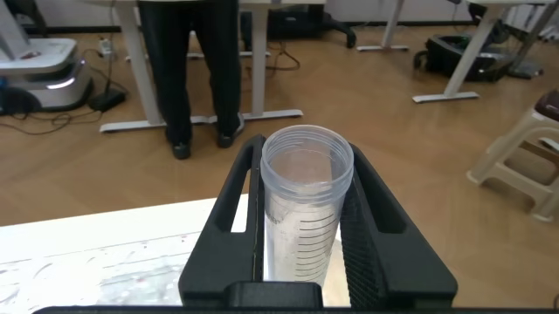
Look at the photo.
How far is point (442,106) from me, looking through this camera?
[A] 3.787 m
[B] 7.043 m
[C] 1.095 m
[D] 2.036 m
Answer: [D]
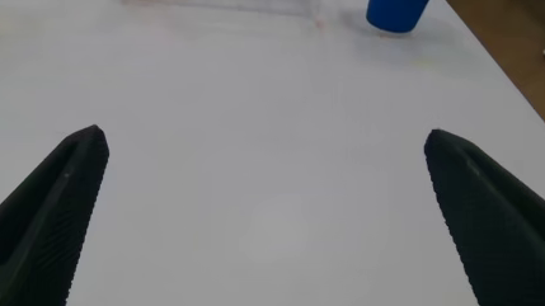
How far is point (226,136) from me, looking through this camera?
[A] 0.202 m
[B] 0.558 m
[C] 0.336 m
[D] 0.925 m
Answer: [C]
